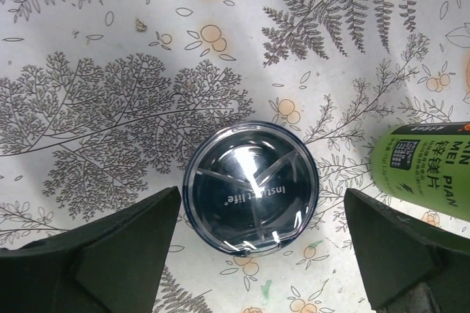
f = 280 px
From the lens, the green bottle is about 4.7 inches away.
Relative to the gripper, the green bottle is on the right.
